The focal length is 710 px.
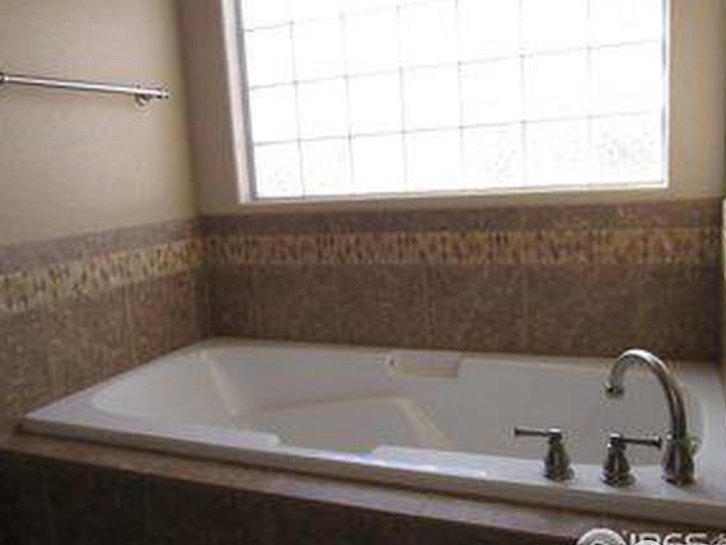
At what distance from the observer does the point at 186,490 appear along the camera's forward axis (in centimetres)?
164

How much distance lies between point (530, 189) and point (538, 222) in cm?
12

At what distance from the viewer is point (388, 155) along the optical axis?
2.61 m

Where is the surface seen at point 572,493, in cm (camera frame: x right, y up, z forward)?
(41, -43, 138)

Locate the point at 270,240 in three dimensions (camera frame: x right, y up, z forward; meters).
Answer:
(-0.35, 0.12, 2.73)

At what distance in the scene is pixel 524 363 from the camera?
230cm

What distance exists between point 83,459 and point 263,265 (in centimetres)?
113

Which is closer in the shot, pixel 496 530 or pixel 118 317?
pixel 496 530

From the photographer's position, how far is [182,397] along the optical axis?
8.23 ft

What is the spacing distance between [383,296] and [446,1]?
40.6 inches

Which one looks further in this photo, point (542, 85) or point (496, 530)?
point (542, 85)

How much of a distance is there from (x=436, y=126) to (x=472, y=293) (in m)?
0.60

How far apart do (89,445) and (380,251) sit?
1.15m

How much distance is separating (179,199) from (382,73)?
0.90 metres

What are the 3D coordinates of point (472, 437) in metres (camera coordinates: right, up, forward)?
(0.36, -0.54, 2.34)

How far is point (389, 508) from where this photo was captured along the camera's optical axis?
56.4 inches

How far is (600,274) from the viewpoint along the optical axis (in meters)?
2.26

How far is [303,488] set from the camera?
5.06ft

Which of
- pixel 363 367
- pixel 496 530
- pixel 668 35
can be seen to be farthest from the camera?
pixel 363 367

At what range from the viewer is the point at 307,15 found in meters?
2.66

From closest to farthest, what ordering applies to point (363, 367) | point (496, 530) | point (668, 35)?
point (496, 530)
point (668, 35)
point (363, 367)

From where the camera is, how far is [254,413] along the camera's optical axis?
8.61ft
